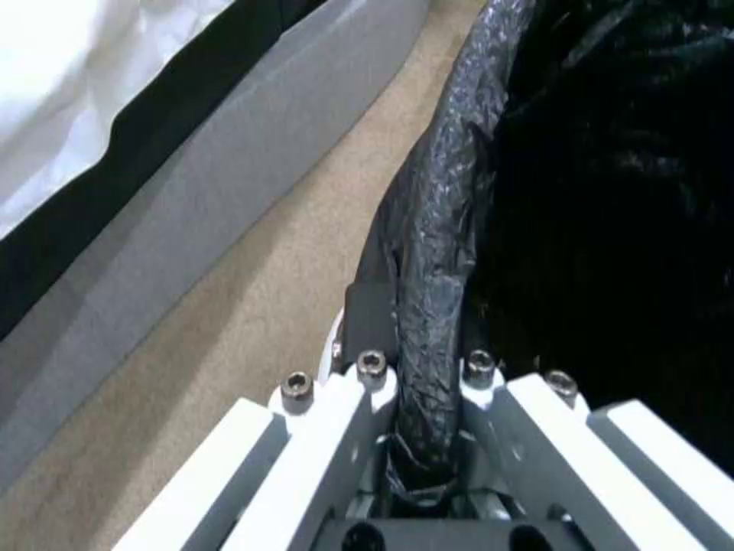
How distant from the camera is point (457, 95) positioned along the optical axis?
0.103 metres

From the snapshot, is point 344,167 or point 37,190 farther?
point 344,167

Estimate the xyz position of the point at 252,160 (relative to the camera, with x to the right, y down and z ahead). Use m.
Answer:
(-0.176, -0.132, 0.567)

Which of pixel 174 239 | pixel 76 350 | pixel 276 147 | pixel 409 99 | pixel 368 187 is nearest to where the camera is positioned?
pixel 76 350

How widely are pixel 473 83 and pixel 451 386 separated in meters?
0.063

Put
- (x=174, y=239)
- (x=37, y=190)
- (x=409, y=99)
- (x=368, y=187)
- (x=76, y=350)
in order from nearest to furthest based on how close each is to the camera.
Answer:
(x=37, y=190) < (x=76, y=350) < (x=174, y=239) < (x=368, y=187) < (x=409, y=99)

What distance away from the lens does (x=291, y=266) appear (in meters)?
0.590

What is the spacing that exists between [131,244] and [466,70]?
0.462 m

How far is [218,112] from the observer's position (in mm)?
484

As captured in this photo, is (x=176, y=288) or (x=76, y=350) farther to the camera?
(x=176, y=288)

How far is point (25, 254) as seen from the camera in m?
0.306

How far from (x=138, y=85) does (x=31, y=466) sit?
14.82 inches

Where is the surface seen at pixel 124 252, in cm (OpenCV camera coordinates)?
(-29.0, -2.1, 43.9)

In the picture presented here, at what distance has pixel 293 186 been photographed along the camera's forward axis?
67.5 cm

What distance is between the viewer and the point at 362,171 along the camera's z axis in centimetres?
69.8

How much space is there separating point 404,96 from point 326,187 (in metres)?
0.266

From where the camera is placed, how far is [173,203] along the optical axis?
0.476 metres

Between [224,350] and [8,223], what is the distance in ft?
0.923

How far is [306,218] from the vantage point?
25.18 inches

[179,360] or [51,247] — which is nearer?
[51,247]

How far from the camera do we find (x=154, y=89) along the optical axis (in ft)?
1.232

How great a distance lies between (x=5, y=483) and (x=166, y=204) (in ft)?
0.972

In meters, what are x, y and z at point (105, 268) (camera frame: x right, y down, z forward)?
(-0.303, -0.006, 0.425)
